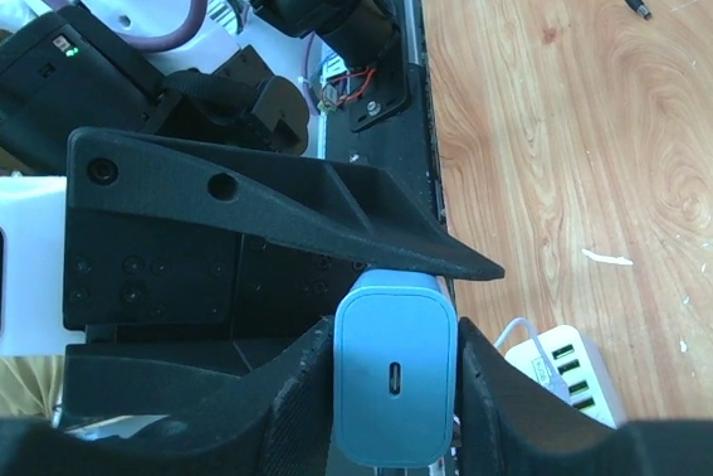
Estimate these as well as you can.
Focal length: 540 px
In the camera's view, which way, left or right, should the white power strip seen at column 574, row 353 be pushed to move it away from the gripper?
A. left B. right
B.
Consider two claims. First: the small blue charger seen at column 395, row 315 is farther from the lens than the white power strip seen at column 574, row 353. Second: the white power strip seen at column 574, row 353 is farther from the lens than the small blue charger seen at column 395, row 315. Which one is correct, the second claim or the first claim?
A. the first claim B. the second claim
B.
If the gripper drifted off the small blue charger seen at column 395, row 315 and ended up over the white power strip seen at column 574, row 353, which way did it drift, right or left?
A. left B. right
B.
